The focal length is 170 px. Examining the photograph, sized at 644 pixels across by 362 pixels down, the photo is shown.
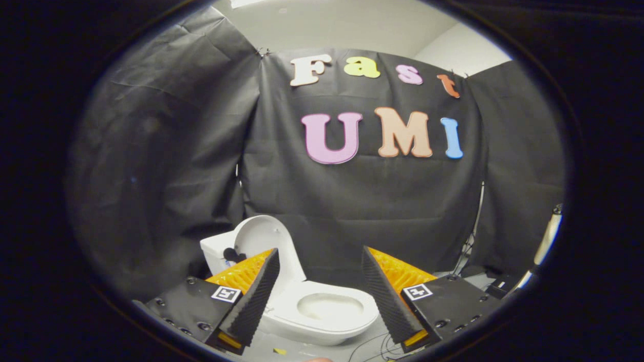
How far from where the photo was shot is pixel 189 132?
60.7 centimetres

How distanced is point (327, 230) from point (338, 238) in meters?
0.071

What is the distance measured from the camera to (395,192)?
76.4 centimetres

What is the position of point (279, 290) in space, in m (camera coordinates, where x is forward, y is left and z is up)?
(0.560, 0.191, -0.537)

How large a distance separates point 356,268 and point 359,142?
0.734 meters

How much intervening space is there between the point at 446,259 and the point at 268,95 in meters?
1.593

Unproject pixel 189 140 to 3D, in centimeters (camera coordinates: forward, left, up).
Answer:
(60.7, 63.7, 22.6)

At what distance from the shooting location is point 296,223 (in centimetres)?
81.9

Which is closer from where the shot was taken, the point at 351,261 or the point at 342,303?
the point at 342,303

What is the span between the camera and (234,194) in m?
0.827

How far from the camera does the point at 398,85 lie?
2.576 feet

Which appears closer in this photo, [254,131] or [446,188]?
[446,188]

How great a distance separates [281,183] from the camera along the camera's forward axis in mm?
851

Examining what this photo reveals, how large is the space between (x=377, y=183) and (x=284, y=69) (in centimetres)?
100.5

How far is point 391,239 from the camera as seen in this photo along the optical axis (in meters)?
0.742

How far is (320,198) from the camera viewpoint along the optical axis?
0.795m

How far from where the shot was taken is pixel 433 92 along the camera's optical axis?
75.5 cm

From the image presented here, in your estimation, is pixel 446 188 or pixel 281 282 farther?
pixel 446 188

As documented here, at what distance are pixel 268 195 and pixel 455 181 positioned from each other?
1.048m

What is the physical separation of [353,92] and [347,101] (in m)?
0.086

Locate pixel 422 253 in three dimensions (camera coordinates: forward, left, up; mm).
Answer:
(728, -556, -459)
